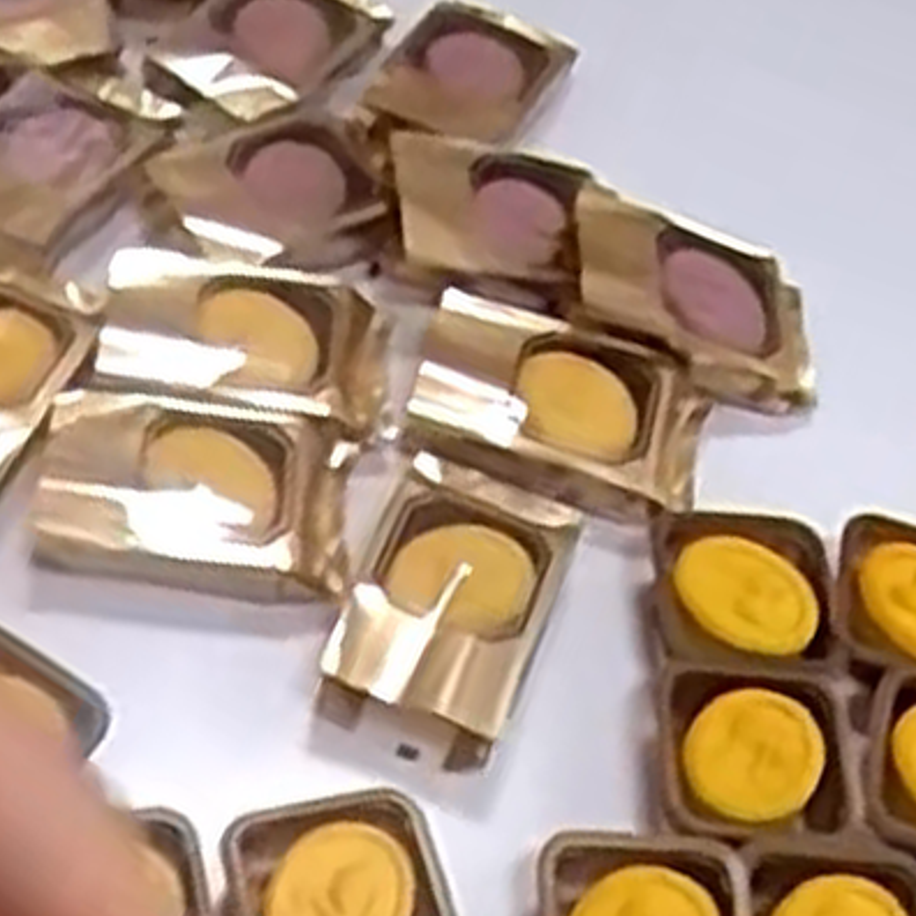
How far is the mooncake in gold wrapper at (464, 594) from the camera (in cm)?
62.4
